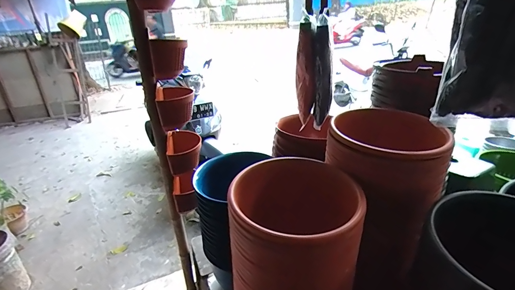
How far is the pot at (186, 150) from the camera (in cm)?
114.6
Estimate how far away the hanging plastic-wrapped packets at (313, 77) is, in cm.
81.5
